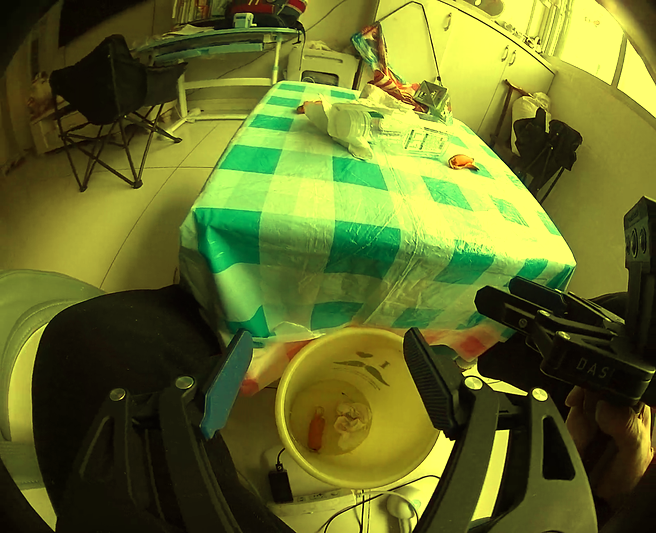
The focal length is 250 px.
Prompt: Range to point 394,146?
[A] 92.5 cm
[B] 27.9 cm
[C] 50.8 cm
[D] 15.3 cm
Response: [B]

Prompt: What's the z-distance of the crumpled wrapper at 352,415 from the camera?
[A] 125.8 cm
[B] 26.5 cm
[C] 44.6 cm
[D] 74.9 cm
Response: [C]

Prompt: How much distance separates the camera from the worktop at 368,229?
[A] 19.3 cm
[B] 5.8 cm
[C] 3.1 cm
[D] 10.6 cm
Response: [A]

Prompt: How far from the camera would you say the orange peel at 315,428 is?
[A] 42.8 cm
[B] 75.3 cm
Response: [A]

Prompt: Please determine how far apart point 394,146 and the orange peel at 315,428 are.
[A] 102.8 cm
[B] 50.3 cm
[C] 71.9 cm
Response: [B]

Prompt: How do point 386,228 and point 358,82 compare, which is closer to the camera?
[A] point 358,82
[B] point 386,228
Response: [B]

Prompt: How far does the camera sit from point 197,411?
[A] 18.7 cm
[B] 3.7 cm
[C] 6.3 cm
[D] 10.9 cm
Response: [C]

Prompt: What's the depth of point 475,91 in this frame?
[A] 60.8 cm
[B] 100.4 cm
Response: [B]

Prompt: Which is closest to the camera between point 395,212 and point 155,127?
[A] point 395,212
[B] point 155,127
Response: [A]

